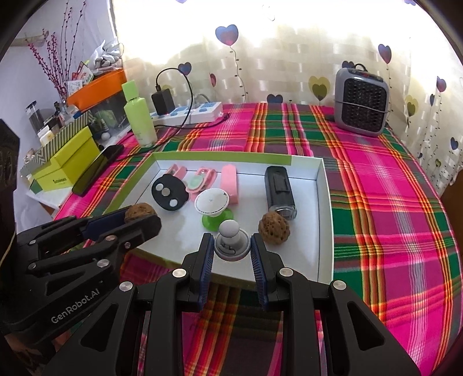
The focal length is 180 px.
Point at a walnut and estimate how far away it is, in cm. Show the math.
Pixel: (274, 227)
Endpoints: (261, 219), (287, 239)
Apparent size = sqrt((287 - 261)^2 + (239 - 219)^2) = 33 px
Physical size ≈ 2.9 cm
Distance from the camera = focal length * physical size / apparent size = 180 * 2.9 / 33 = 15.8 cm
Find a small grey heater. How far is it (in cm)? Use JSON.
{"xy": [360, 93], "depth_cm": 22.1}
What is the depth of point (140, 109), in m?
0.30
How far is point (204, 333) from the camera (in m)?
0.11
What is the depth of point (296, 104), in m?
0.41
